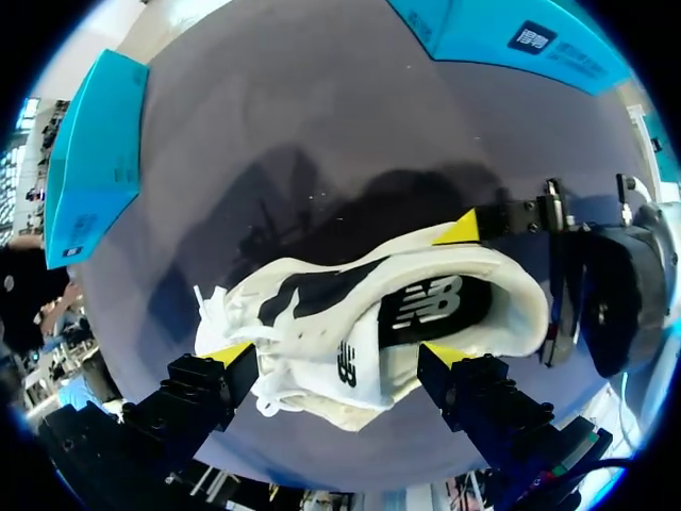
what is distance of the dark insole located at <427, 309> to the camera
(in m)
Depth: 0.156 m.
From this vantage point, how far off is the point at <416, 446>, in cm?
22.8 cm or so.
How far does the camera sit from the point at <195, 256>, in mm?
Depth: 220 mm.
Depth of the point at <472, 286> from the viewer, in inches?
Estimated at 5.8 in.
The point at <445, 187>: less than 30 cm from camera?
Yes.
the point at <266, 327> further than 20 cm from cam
No.
